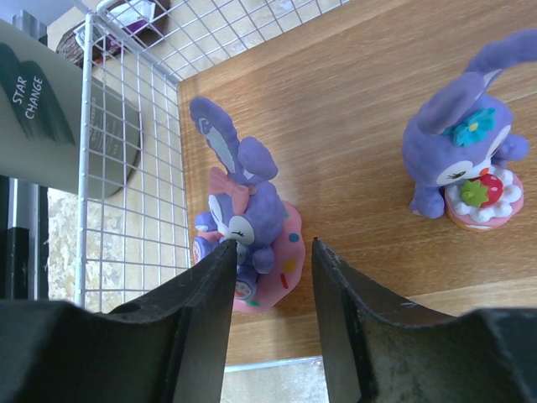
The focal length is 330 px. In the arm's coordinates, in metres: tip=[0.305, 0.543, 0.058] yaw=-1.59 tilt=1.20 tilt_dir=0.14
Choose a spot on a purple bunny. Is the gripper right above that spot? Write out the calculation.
Purple bunny: pixel (247, 210)
Spot straight below the gripper: (272, 246)
Gap right in the image ≈ -0.006 m
Gap up in the image ≈ 0.014 m
Image right, in the arm's axes = (cos(yaw), sin(yaw)) = (cos(-1.59), sin(-1.59)) = (-0.019, -1.000)
Image up, in the arm's axes = (-sin(yaw), cos(yaw)) = (1.000, -0.019)
Move = gap right · image right + gap up · image up = -0.006 · (-0.019, -1.000) + 0.014 · (1.000, -0.019) = (0.014, 0.006) m
Target = tip + move = (0.305, 0.543) + (0.014, 0.006) = (0.319, 0.549) m
Distance to move = √(0.014² + 0.006²) = 0.015 m
Lined up (within 0.02 m)? 0.015 < 0.02, so yes
